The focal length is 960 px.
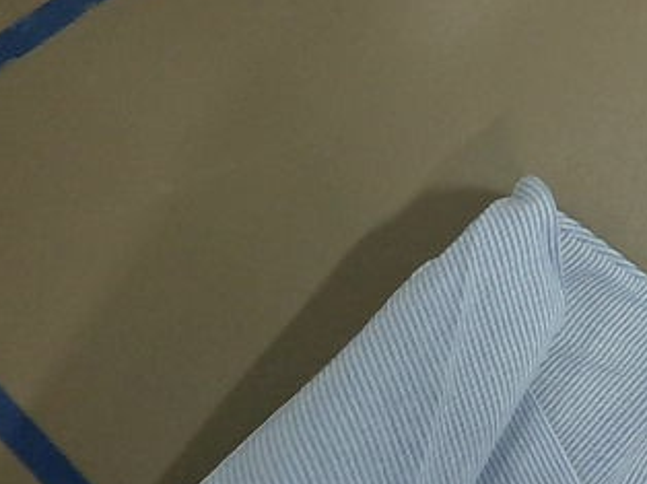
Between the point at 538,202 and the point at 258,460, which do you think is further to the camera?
the point at 538,202

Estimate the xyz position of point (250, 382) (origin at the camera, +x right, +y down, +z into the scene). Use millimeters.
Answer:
(-24, 47, 331)

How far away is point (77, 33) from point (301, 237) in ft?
0.330

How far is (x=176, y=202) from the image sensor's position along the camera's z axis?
1.071ft

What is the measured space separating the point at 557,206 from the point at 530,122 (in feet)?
0.116

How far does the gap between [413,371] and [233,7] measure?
5.55 inches

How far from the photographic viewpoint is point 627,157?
0.387 m

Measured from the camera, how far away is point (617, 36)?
38.9 centimetres

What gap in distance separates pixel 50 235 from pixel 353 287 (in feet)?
0.337

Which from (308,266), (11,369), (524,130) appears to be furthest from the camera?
(524,130)

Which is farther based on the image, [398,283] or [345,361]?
[398,283]

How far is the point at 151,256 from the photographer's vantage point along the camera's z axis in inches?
12.72

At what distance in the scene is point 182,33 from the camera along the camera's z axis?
331mm

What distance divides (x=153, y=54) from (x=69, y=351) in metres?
0.100

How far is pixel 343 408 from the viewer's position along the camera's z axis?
0.317 metres

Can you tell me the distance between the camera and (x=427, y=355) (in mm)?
326

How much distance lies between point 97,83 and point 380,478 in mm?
160

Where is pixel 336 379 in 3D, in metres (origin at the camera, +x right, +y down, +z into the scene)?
(0.005, 0.045, 0.319)

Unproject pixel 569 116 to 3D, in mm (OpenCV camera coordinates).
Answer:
(100, -51, 379)

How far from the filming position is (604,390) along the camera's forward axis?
14.82 inches

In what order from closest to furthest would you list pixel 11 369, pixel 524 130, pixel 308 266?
pixel 11 369
pixel 308 266
pixel 524 130

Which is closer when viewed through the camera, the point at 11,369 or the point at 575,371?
the point at 11,369

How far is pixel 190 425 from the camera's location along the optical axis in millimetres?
324
